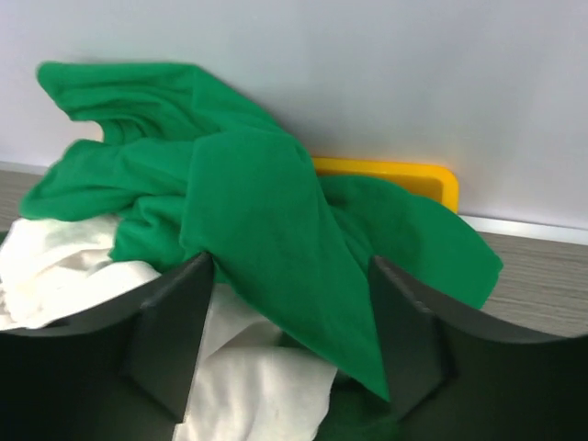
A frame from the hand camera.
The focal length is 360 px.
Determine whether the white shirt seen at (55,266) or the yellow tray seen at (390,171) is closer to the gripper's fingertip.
white shirt
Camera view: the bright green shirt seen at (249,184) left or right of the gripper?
left
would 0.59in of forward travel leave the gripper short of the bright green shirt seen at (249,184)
Yes.
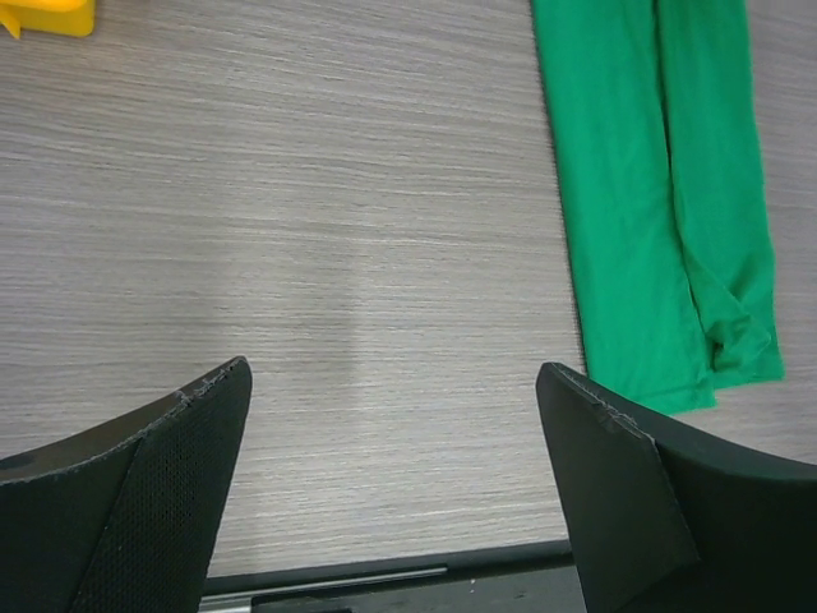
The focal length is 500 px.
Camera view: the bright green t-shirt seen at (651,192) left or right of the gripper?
right
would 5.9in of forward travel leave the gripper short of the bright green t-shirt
Yes.
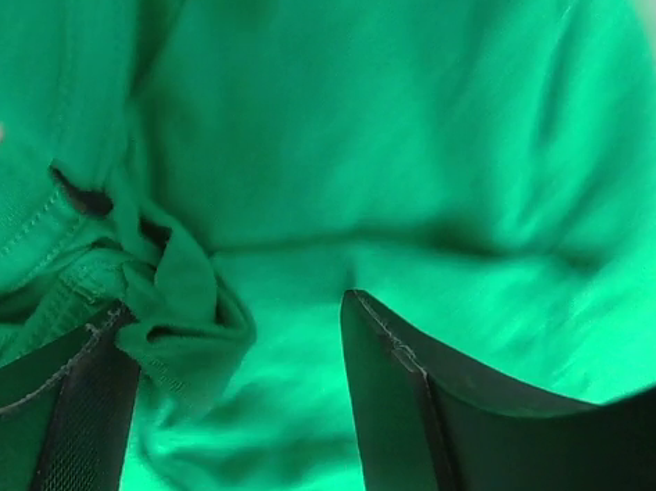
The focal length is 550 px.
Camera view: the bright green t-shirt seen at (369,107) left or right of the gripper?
right
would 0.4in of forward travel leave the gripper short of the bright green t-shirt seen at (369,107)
Yes.
